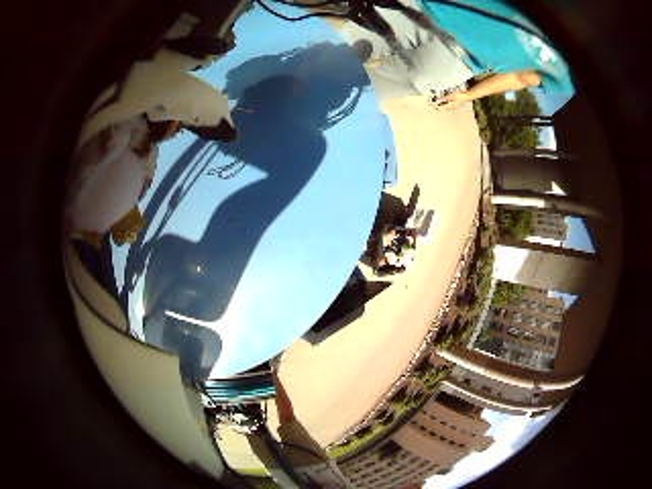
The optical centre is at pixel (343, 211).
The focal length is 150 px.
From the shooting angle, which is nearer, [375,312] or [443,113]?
[375,312]

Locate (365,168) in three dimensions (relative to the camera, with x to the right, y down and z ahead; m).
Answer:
(0.057, -0.136, 0.354)

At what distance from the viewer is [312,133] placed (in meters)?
0.269

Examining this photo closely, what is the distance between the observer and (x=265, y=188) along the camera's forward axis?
0.776 feet

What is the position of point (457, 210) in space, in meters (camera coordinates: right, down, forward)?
(2.822, -0.348, 3.197)

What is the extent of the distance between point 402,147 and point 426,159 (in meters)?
0.691

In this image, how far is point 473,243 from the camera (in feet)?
14.743

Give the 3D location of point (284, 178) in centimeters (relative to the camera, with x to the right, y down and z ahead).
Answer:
(-10.0, -8.1, 25.2)

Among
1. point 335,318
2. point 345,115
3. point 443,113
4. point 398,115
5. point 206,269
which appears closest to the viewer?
point 206,269

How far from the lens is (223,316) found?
8.04 inches

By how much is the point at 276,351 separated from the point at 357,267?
1.856 feet

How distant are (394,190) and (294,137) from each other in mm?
1573

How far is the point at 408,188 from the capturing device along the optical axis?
1819 millimetres

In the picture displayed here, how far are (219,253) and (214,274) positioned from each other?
0.119 feet

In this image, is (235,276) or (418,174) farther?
(418,174)

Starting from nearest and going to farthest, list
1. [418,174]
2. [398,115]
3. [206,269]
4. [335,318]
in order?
[206,269]
[335,318]
[398,115]
[418,174]

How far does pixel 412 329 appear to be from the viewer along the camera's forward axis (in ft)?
8.219

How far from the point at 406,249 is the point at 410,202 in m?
0.848

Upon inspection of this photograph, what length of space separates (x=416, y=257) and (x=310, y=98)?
2.330m

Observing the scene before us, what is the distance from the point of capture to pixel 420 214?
158.5 cm

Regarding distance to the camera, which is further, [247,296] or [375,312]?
[375,312]

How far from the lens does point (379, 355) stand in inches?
77.76

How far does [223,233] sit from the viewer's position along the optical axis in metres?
0.204
